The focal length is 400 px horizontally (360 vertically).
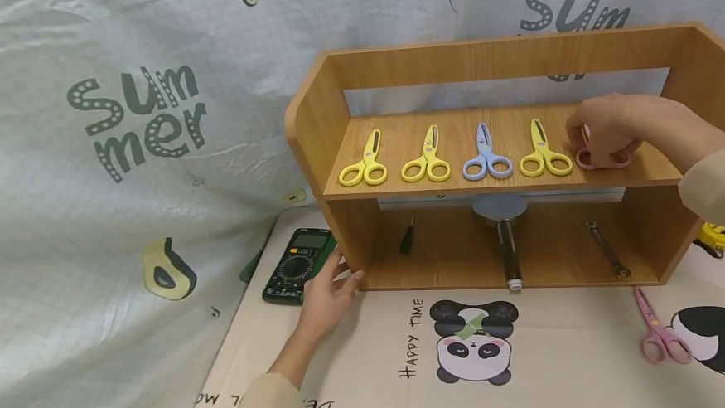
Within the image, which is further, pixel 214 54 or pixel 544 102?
pixel 544 102

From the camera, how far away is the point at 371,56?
548 millimetres

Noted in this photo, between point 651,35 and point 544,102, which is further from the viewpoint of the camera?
point 544,102

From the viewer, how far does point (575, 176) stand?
446mm

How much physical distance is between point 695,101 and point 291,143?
0.505 metres

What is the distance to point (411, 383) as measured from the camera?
0.562m

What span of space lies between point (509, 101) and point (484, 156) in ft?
0.530

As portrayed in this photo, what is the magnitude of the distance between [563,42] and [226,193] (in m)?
0.559

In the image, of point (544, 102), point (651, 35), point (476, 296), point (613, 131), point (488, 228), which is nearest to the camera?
point (613, 131)

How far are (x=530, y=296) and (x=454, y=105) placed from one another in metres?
0.367

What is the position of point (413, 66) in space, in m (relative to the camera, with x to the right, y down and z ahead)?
(0.072, -0.213, 0.547)

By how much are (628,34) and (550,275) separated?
0.410 m

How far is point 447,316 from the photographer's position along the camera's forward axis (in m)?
0.624

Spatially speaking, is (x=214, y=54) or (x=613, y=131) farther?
(x=214, y=54)

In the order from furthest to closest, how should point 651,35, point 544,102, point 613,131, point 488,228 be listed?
point 488,228
point 544,102
point 651,35
point 613,131

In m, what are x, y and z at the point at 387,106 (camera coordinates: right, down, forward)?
(0.040, -0.172, 0.626)

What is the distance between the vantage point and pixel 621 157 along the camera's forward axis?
43.7 cm

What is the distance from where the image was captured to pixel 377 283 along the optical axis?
687mm

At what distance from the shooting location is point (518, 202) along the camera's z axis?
715 mm

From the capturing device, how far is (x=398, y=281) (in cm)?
68.0

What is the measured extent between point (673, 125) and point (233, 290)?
67.2 centimetres

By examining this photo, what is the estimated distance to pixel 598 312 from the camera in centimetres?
56.5

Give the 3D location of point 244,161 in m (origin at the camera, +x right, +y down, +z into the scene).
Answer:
(-0.175, -0.072, 0.640)
